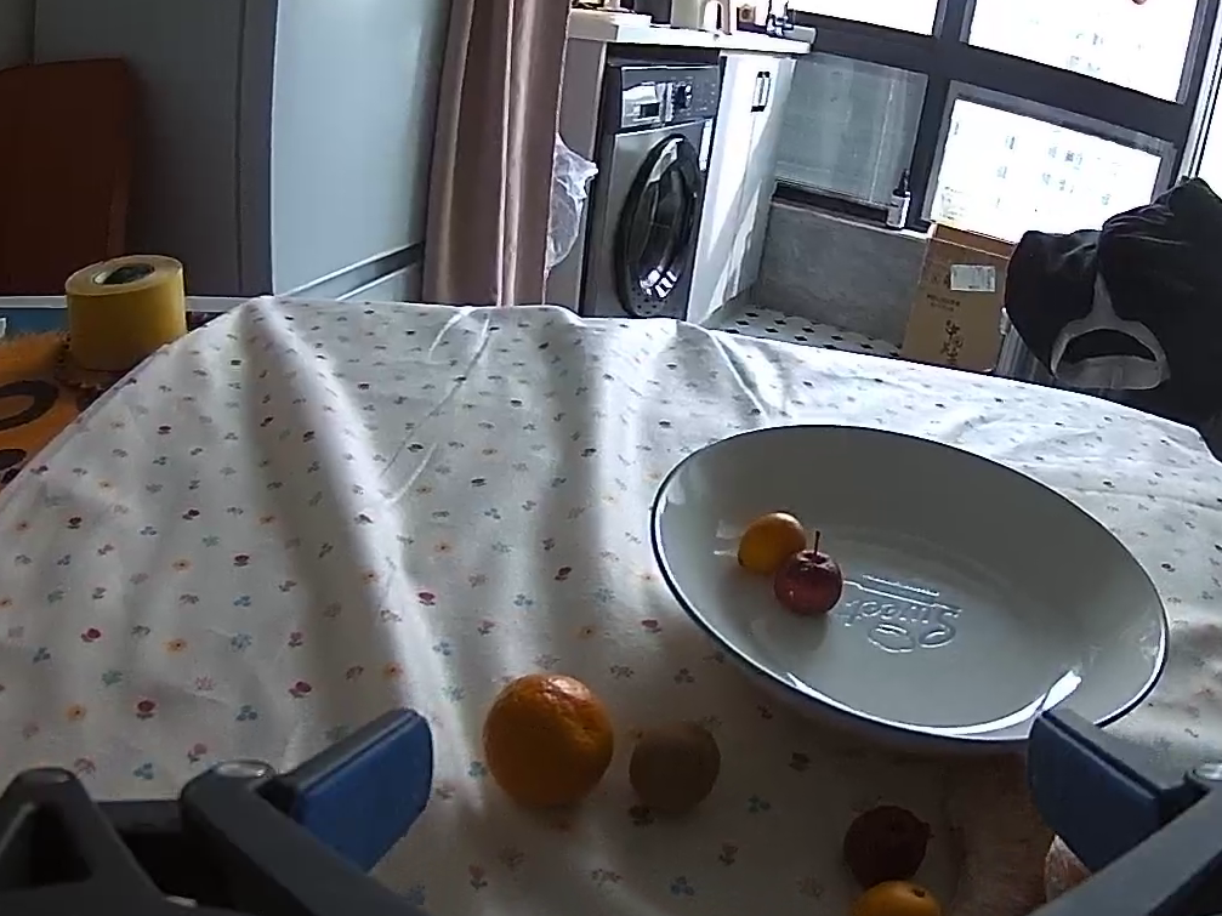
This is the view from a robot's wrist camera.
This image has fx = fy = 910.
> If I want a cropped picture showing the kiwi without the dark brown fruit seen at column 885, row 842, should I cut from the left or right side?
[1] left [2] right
2
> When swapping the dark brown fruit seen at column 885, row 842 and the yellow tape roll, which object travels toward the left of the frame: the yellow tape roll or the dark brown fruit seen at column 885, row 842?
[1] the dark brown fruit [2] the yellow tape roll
1
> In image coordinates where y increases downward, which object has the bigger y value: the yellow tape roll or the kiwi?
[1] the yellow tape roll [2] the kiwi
2
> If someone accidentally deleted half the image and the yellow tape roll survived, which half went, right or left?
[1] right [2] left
1
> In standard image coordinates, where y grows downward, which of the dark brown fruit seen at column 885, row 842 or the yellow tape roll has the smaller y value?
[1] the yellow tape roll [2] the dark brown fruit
1
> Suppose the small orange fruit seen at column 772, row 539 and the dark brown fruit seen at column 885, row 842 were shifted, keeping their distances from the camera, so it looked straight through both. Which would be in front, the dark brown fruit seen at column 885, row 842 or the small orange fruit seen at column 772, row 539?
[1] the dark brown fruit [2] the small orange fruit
1
